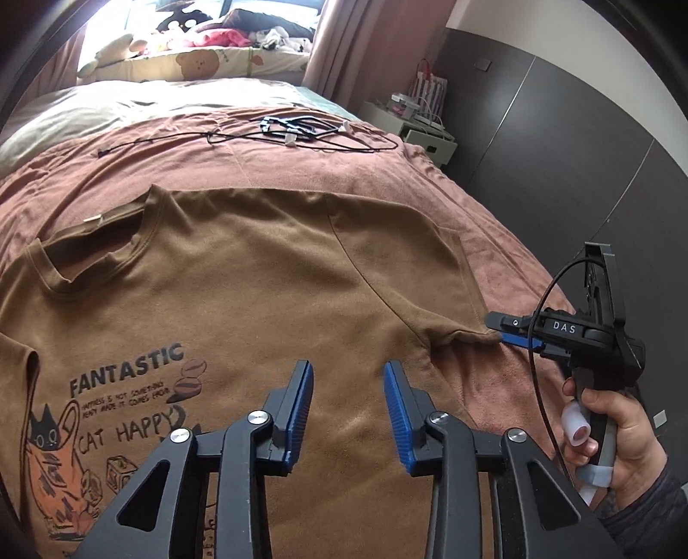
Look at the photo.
the spot at pixel (x=272, y=505)–the spot at pixel (x=281, y=95) distance (mm): 965
camera range to the spot at pixel (x=298, y=265) (mm): 238
the spot at pixel (x=238, y=396) minus the spot at pixel (x=272, y=505) depth (mm): 40
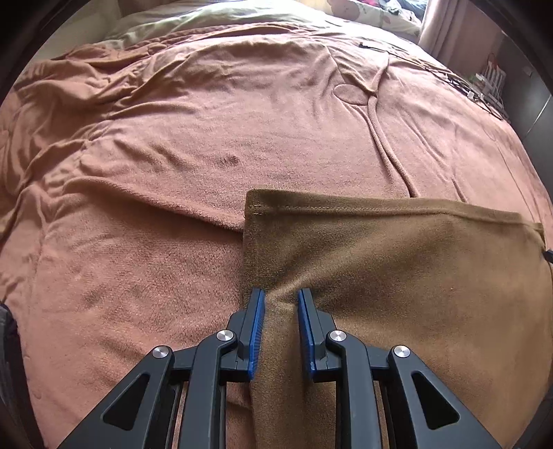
the spot at pixel (x=371, y=148)–the spot at pixel (x=456, y=263) distance (mm): 138
camera range to the spot at pixel (x=456, y=263) (mm): 122
